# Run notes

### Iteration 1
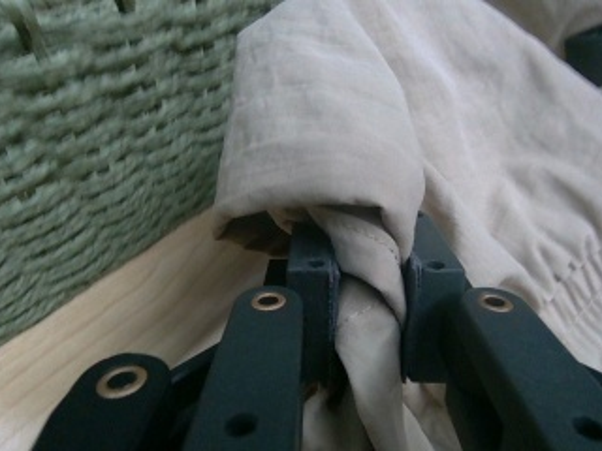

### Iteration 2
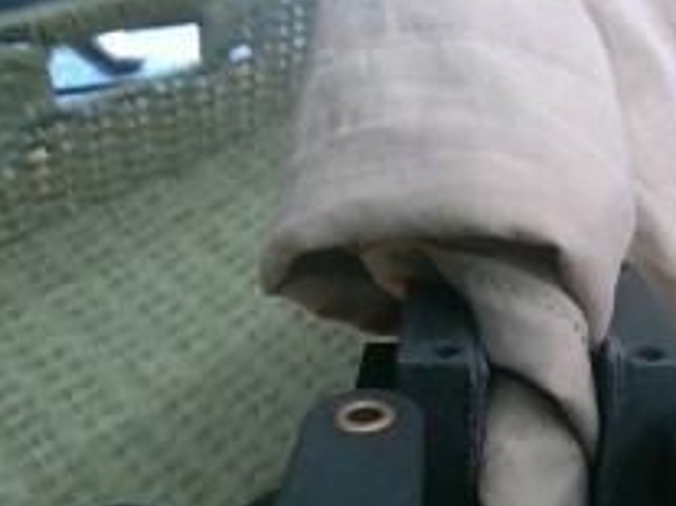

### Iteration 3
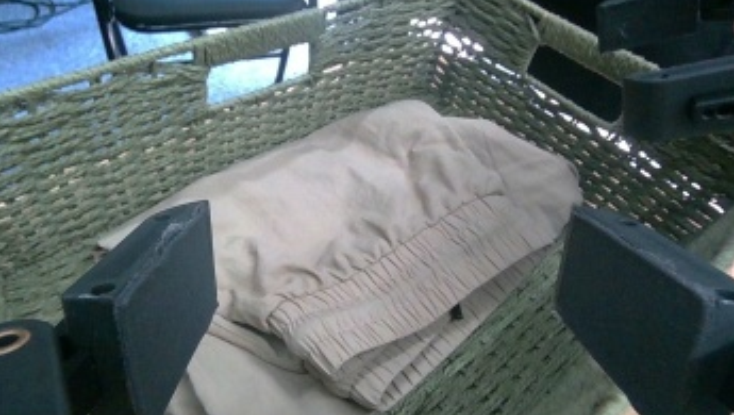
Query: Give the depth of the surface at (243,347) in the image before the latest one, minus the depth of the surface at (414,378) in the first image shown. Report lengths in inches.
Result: 10.2 in
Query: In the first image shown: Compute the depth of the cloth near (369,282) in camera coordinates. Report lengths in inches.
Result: 3.3 in
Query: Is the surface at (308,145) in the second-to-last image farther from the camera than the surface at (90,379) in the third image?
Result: yep
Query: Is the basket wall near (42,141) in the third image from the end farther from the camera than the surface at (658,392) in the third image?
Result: yep
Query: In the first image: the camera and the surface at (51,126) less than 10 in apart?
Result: yep
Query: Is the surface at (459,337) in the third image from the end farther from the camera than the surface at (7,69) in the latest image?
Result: nope
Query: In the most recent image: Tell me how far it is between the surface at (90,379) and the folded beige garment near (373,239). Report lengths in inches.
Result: 8.8 in
